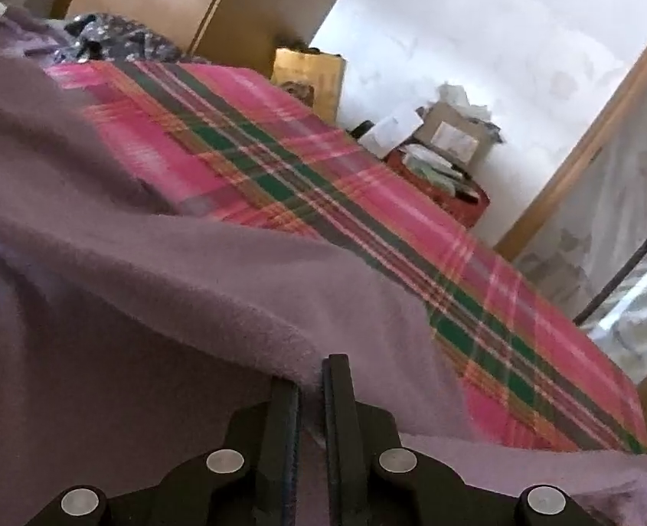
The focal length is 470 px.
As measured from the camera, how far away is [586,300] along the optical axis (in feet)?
5.304

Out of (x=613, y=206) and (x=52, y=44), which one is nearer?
(x=52, y=44)

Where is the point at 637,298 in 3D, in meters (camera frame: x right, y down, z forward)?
(1.194, 0.147, 1.515)

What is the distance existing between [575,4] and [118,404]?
1.536 metres

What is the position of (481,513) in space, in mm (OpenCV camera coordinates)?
(27, 43, 69)

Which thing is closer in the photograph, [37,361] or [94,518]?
[94,518]

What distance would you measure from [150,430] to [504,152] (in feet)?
4.642

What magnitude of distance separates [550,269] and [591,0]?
986 mm

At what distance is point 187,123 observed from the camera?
42.4 cm

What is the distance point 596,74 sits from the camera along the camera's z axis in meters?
1.172

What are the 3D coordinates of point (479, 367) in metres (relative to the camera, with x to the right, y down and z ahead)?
(0.131, 0.089, 0.376)

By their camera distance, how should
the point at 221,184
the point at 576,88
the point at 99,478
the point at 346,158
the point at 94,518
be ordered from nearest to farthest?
the point at 94,518, the point at 99,478, the point at 221,184, the point at 346,158, the point at 576,88

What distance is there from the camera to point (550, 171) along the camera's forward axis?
1321 mm

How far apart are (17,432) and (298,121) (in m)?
0.523

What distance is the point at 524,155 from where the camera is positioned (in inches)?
52.97

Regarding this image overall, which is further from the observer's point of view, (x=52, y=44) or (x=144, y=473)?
(x=52, y=44)

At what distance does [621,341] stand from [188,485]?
1942 millimetres

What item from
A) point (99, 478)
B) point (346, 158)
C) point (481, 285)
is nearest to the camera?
point (99, 478)

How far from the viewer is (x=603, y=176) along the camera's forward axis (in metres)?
1.465

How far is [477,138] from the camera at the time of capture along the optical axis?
1.288m

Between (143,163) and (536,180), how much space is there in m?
1.301

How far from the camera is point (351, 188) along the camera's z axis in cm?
51.9

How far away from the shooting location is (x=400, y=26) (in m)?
1.420
